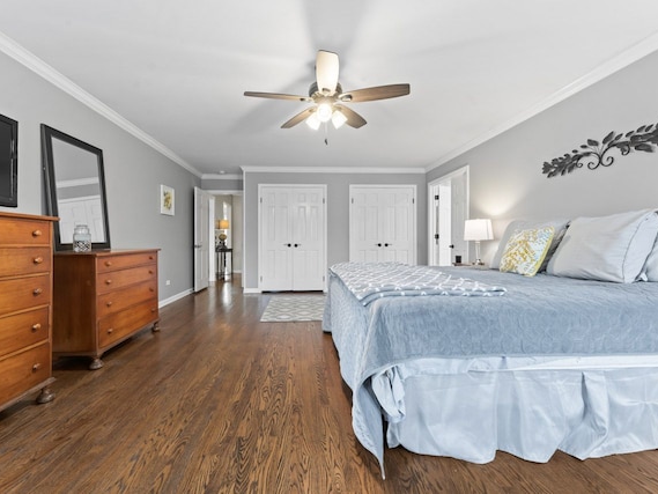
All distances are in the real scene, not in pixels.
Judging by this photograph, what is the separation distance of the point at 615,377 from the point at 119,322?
3285 mm

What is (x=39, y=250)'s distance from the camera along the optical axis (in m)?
1.73

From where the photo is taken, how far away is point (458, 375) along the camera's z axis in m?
1.41

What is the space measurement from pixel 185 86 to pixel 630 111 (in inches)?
140

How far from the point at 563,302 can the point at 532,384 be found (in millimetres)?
388

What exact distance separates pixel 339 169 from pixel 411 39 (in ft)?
12.4

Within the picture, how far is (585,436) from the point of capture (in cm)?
147

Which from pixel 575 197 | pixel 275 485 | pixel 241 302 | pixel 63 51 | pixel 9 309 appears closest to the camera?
pixel 275 485

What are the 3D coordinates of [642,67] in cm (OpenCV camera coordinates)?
(223, -128, 239)

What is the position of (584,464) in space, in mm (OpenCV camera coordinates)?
(1090, 932, 1416)

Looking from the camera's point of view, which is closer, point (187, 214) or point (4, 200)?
point (4, 200)

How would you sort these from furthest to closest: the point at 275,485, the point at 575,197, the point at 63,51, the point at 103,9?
the point at 575,197 → the point at 63,51 → the point at 103,9 → the point at 275,485

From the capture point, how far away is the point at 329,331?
3.25 meters

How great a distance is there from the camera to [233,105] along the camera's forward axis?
319 centimetres

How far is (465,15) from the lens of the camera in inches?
78.6

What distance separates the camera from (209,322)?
12.1 ft

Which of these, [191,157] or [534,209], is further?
[191,157]

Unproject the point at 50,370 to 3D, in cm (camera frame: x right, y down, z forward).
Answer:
(-167, 74, 180)

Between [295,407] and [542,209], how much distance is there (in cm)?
307

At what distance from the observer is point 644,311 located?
1.45 metres

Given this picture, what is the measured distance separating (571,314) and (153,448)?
6.44ft

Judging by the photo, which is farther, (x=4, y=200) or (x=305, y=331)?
(x=305, y=331)

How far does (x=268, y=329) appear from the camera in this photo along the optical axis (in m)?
3.42
